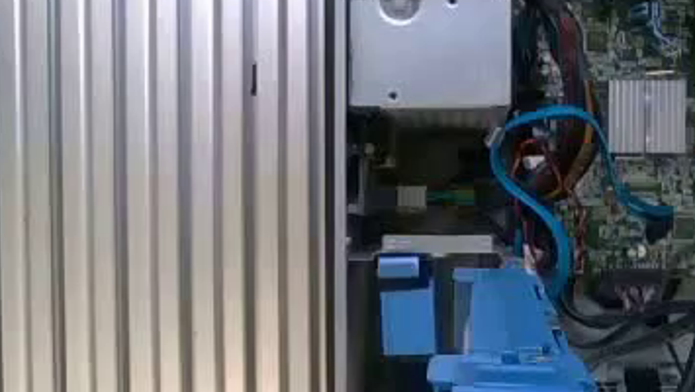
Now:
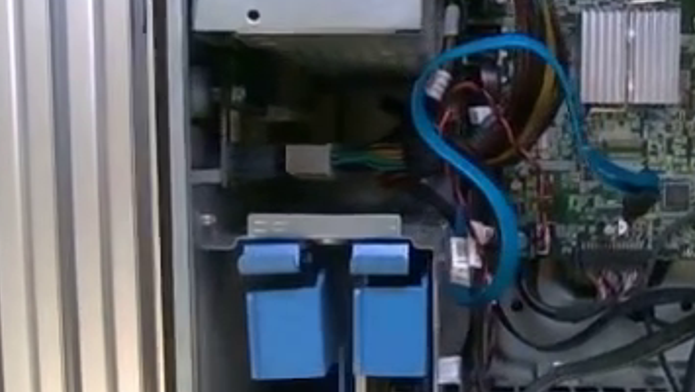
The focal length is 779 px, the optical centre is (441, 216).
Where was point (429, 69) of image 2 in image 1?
[501, 130]
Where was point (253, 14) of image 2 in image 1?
[393, 95]
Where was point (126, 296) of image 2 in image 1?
[236, 309]
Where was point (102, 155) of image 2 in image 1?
[219, 194]
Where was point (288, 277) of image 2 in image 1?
[410, 281]
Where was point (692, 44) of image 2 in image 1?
out of view
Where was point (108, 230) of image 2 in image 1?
[223, 254]
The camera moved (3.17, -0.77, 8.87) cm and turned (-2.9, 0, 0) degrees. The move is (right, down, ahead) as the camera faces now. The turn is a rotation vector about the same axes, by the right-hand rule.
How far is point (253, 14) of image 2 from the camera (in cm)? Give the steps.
In image 1: (393, 95)
Lens distortion: small
Without the rotation = (393, 95) rotated by (2.9, 0, 0) degrees = (393, 54)
Disparity in x = 393 - 253 = 140 px
Pixels from centre = 393 - 441 = -48 px
Depth = (focal length · move right - pixels from centre · move ahead) / disparity = (779 · 3.17 - (-48) · 8.87) / 140 = (2469.43 - (-425.76)) / 140 = 2895.19 / 140 = 20.7 cm
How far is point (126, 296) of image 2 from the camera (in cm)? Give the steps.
In image 1: (236, 309)
Lens distortion: small
Without the rotation = (236, 309) rotated by (2.9, 0, 0) degrees = (237, 269)
Disparity in x = 237 - 126 = 111 px
Pixels from centre = 237 - 441 = -204 px
Depth = (focal length · move right - pixels from centre · move ahead) / disparity = (779 · 3.17 - (-204) · 8.87) / 111 = (2469.43 - (-1809.48)) / 111 = 4278.91 / 111 = 38.5 cm
